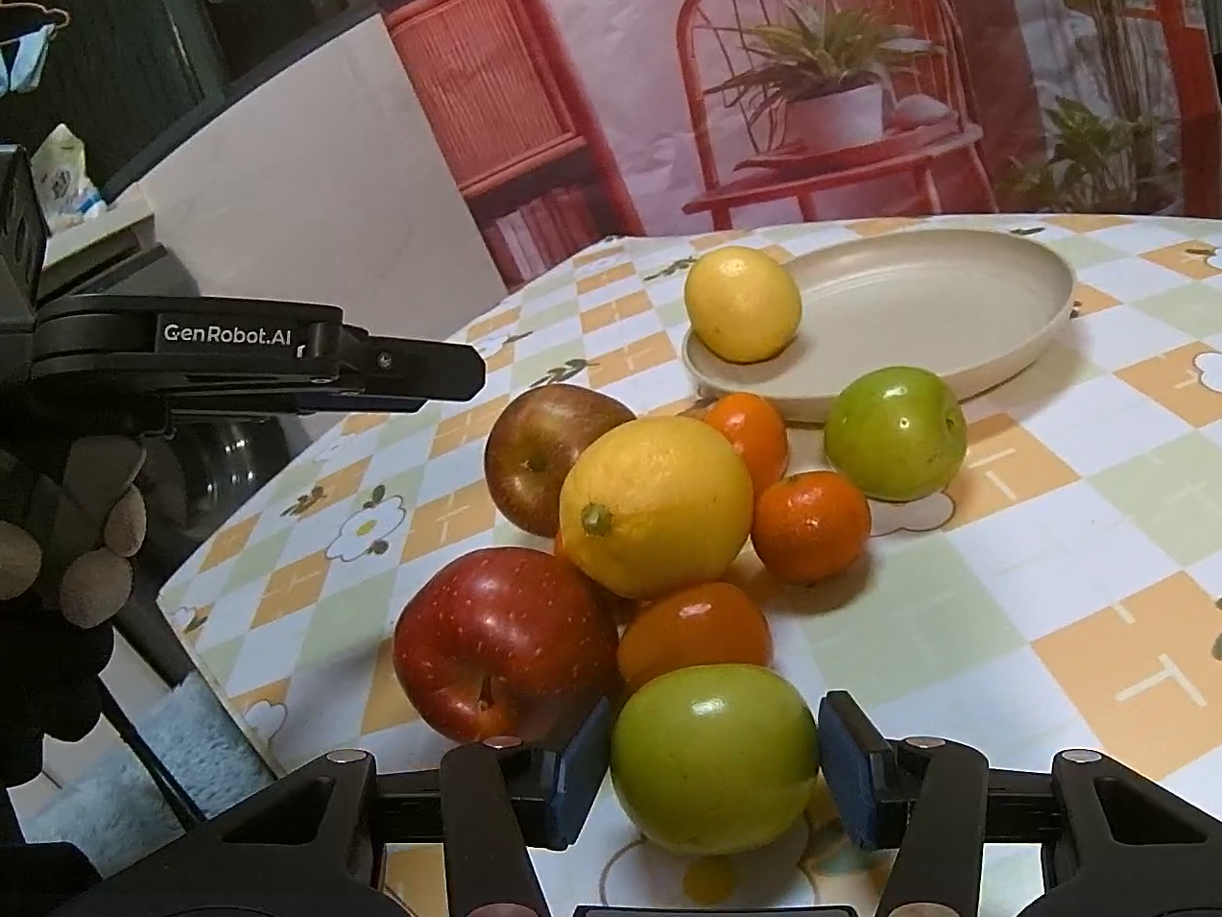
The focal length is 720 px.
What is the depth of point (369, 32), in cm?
90.1
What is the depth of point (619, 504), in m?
0.185
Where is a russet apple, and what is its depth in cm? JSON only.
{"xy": [537, 454], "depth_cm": 25.9}
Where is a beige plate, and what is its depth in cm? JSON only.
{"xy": [940, 294], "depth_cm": 35.4}
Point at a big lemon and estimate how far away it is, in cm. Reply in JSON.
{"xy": [658, 507], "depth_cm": 18.7}
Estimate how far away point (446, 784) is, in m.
0.083
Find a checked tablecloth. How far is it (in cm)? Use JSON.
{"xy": [1180, 544], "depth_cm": 18.5}
